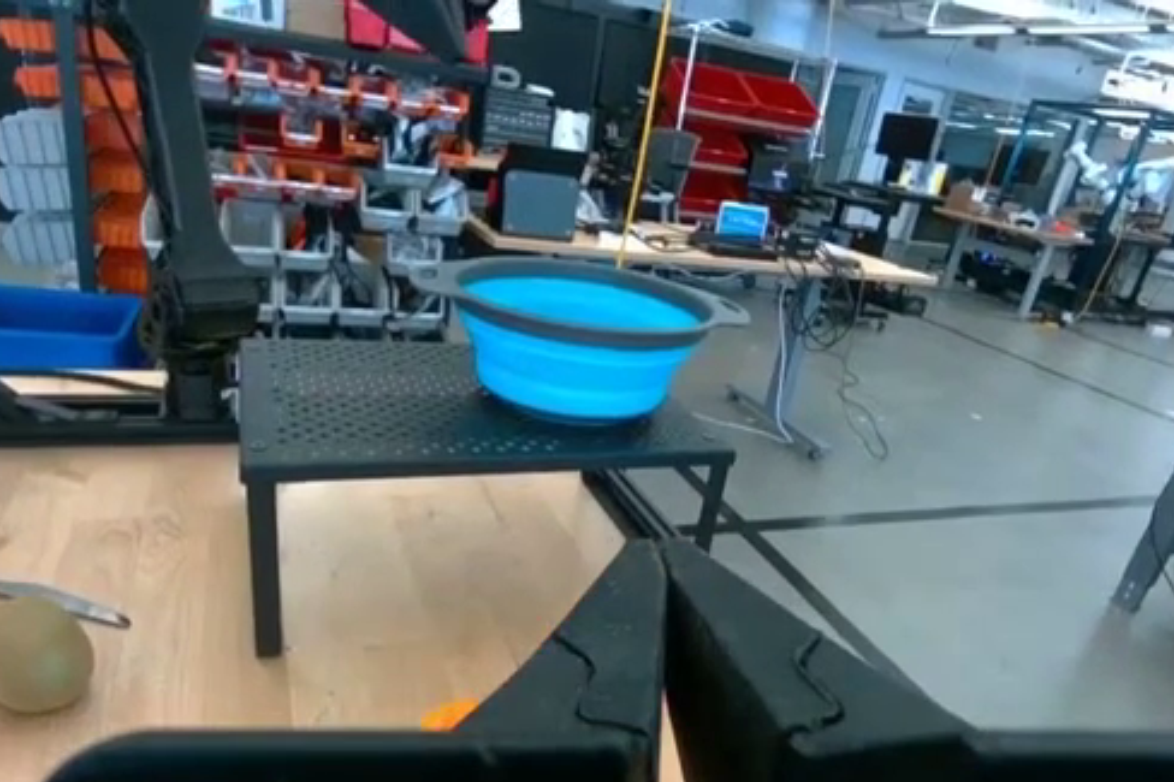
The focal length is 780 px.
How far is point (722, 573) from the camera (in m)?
0.093
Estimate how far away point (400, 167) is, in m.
2.143
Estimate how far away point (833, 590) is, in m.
2.236
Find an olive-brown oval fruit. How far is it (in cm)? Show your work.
Pixel: (27, 641)
Endpoints: (30, 600), (30, 713)
Span in the image = 713 - 600 = 113 px
True span ~ 5.9 cm
Depth = focal length * true span / span in the image = 780 * 5.9 / 113 = 40.7 cm
